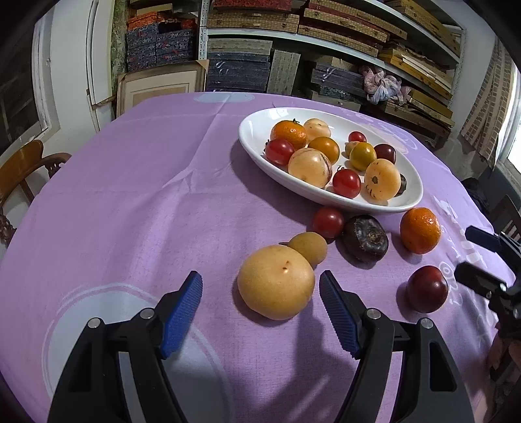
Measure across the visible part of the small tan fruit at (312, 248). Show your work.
Real span ~ 2.7 cm
Endpoints: (294, 236), (325, 257)
Apparent span = sqrt((325 - 294)**2 + (257 - 236)**2) = 37 px
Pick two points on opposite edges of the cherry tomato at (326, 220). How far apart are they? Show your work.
Real span ~ 2.7 cm
Endpoints: (315, 213), (342, 230)
Apparent span = sqrt((342 - 315)**2 + (230 - 213)**2) = 32 px
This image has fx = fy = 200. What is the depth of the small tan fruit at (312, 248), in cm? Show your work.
Distance = focal length * real span / apparent span = 200 * 2.7 / 37 = 14.6 cm
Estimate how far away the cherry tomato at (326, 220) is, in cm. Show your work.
Distance = focal length * real span / apparent span = 200 * 2.7 / 32 = 16.9 cm
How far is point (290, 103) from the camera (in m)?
0.47
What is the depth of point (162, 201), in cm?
18.0
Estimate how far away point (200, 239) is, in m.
0.16
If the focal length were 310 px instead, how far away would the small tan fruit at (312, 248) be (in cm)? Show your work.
Distance = focal length * real span / apparent span = 310 * 2.7 / 37 = 22.6 cm
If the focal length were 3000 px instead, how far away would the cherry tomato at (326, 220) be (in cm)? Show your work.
Distance = focal length * real span / apparent span = 3000 * 2.7 / 32 = 253.1 cm
